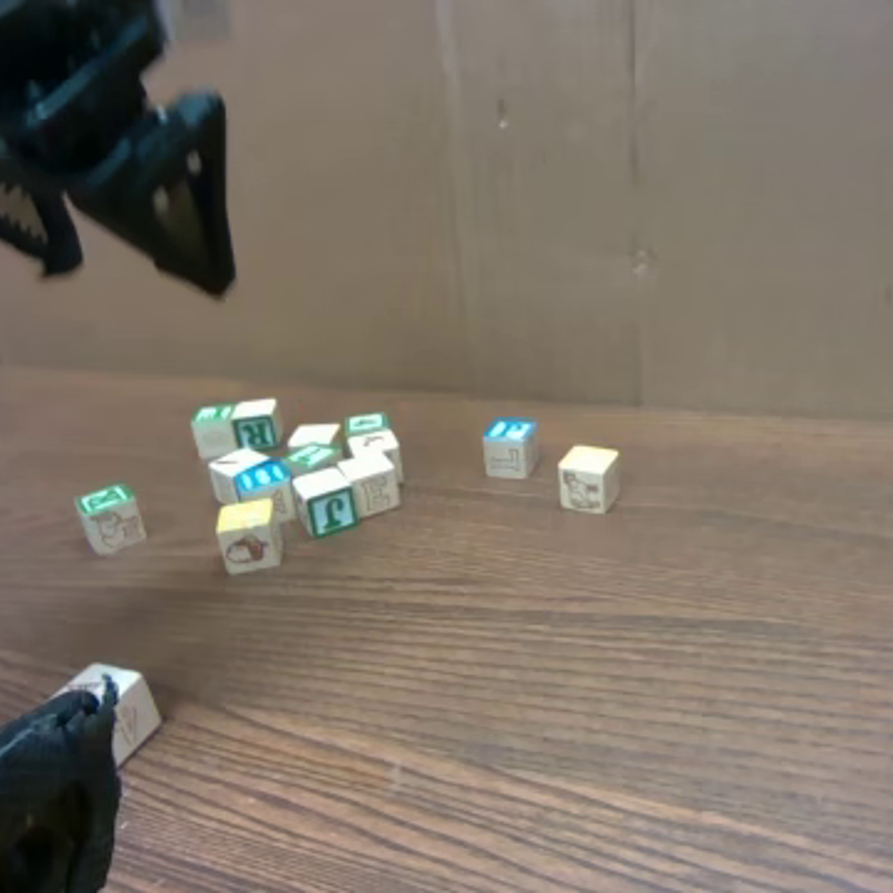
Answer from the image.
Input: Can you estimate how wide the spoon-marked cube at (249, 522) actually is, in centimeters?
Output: 3.5
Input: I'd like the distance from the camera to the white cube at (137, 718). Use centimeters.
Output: 34.8
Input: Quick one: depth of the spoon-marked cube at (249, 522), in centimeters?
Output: 46.3
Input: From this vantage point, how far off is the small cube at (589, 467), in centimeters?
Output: 49.2
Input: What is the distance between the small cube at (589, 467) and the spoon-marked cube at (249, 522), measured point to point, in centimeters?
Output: 20.2
